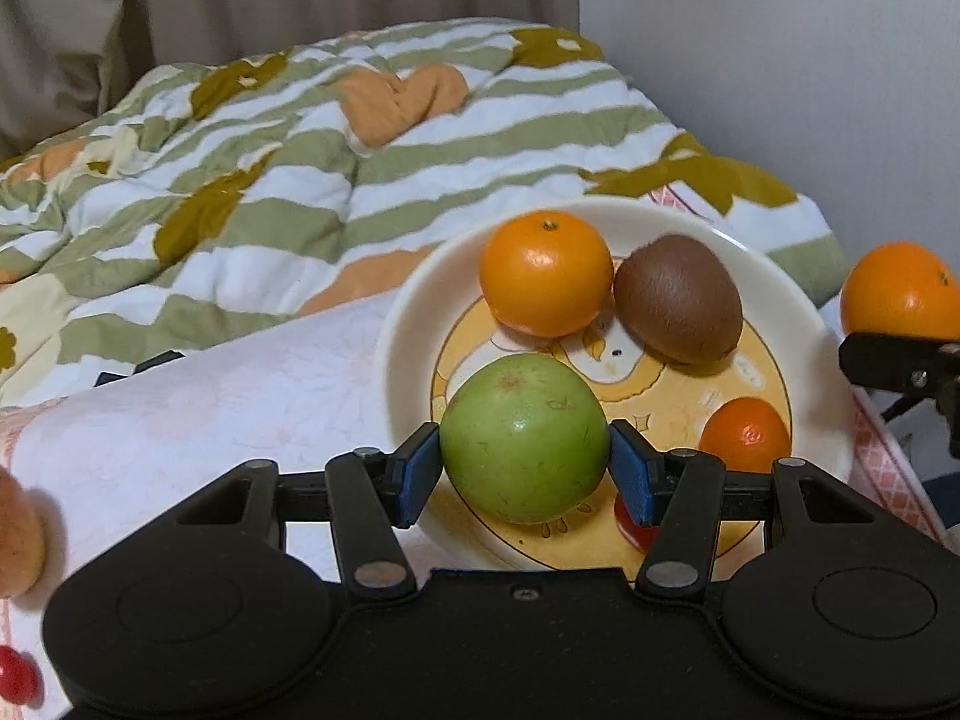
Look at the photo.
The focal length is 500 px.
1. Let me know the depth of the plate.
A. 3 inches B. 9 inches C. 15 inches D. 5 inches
B
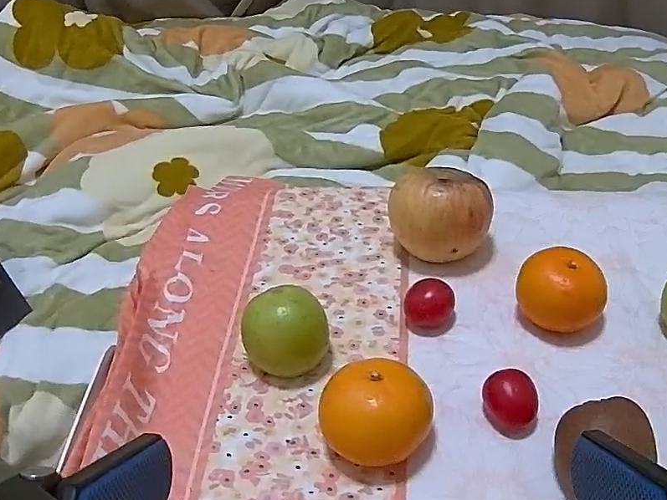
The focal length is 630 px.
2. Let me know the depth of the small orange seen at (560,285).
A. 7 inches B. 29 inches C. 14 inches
C
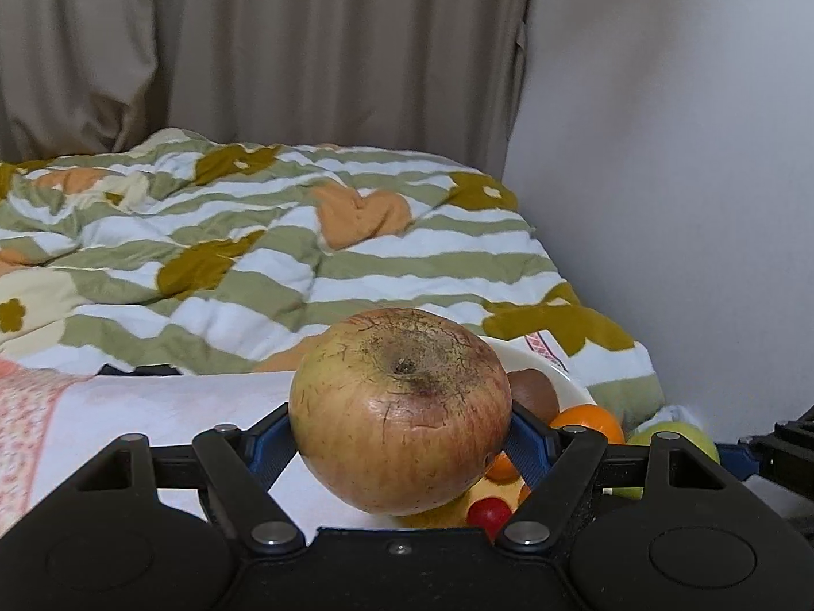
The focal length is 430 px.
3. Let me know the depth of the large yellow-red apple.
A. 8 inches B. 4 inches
B
